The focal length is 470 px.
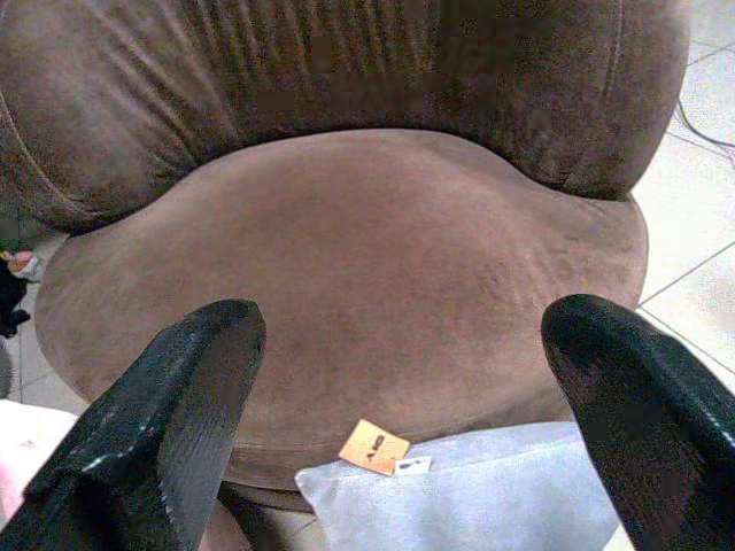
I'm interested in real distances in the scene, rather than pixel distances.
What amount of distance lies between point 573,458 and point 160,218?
0.562 m

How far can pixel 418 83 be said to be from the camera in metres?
0.695

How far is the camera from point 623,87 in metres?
0.483

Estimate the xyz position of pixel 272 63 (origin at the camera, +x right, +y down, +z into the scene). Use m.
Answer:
(-0.155, -0.324, 0.695)

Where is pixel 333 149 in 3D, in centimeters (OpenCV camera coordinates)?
(-6.3, -19.4, 69.9)

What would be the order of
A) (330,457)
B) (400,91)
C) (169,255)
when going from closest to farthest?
1. (330,457)
2. (169,255)
3. (400,91)

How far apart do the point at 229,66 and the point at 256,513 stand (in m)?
0.698

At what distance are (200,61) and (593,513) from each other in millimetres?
738

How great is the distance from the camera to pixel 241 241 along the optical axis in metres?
0.544

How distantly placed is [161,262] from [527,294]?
1.357 feet

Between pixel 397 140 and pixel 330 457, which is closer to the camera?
pixel 330 457

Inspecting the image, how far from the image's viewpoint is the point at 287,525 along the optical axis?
0.728m

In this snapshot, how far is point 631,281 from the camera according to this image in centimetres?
51.2

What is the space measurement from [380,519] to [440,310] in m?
0.195

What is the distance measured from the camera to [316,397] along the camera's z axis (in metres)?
0.433

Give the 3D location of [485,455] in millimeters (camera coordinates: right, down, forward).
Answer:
(92, 149, 394)

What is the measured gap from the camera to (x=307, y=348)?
452mm

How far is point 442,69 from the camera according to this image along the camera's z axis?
665mm

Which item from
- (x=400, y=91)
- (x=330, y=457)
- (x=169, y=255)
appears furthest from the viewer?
(x=400, y=91)

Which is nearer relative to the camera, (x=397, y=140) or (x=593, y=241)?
(x=593, y=241)

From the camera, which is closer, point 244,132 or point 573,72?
point 573,72

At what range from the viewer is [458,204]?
565 millimetres

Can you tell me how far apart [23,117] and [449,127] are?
56.4 cm
